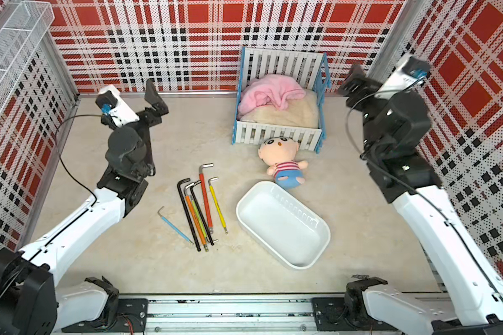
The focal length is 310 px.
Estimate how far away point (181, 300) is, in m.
0.781
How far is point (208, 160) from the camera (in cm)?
103.5
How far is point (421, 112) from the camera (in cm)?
48.1
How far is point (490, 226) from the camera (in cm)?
73.0
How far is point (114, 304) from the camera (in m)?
0.670
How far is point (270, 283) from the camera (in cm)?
79.4
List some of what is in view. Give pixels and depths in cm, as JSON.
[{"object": "blue white toy crib", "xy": [279, 100], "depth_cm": 101.3}, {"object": "long black hex key", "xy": [179, 185], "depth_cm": 97.3}, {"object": "cream fluffy blanket", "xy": [302, 111], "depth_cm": 106.3}]
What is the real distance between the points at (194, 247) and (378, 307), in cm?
45.1
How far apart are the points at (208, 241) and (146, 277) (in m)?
0.189
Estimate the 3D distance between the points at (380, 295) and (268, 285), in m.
0.274
